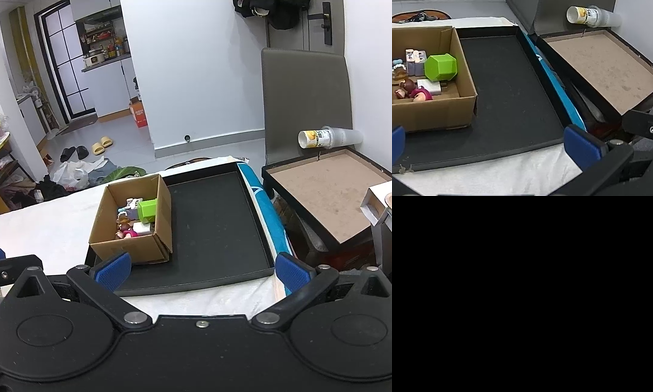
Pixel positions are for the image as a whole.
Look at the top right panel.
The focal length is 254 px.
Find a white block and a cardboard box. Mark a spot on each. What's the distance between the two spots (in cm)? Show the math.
White block: pixel (430, 86), depth ≈ 51.7 cm
Cardboard box: pixel (428, 109), depth ≈ 40.7 cm
Difference in the image plane ≈ 3.7 cm
Depth difference = 51.7 − 40.7 = 11.0 cm
Distance = √(difference in the image plane² + depth difference²) = √(3.7² + 11.0²) = 11.6 cm
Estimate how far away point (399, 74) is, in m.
0.528
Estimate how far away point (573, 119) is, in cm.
54.6
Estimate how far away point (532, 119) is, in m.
0.542
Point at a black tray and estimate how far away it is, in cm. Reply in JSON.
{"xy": [515, 85], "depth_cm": 60.2}
